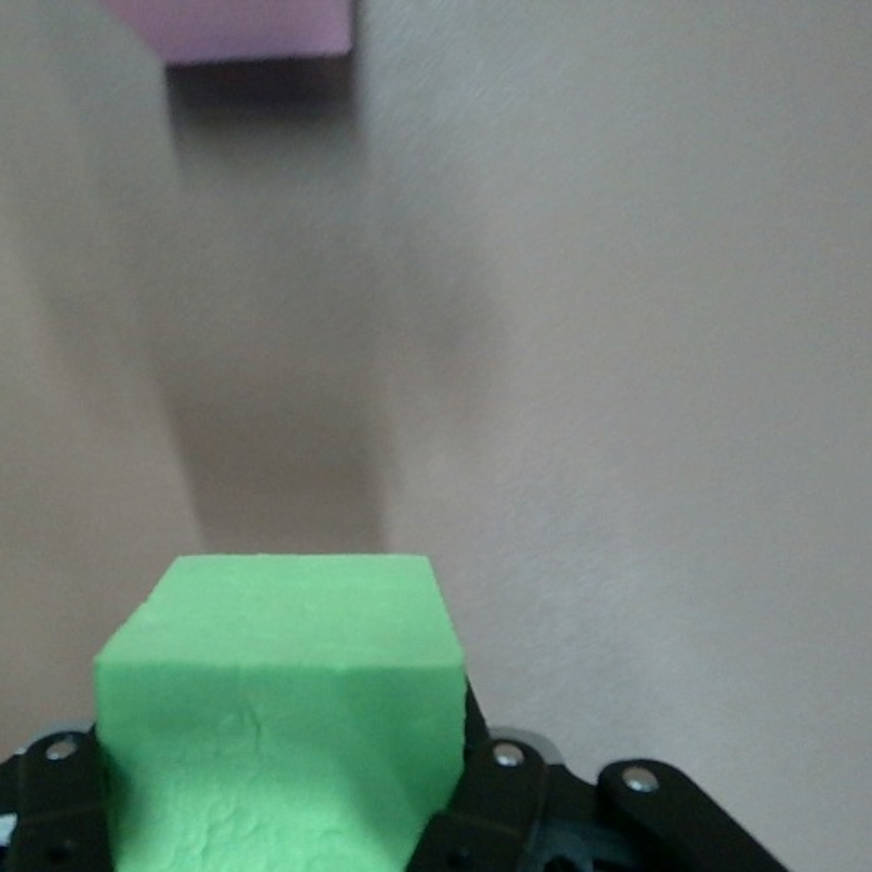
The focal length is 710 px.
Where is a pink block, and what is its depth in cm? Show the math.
Position in the image: (189, 31)
Edge pixels: (137, 31), (349, 31)
Span in the image = 349 - 137 = 212 px
Actual span ≈ 6.0 cm
Distance = focal length * actual span / span in the image = 710 * 6.0 / 212 = 20.1 cm
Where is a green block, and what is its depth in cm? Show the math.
Position in the image: (278, 694)
Edge pixels: (97, 713), (464, 713)
Span in the image = 464 - 97 = 367 px
Actual span ≈ 5.7 cm
Distance = focal length * actual span / span in the image = 710 * 5.7 / 367 = 11.0 cm
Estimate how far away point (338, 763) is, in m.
0.107
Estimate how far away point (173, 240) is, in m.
0.229
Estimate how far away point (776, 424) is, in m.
0.215
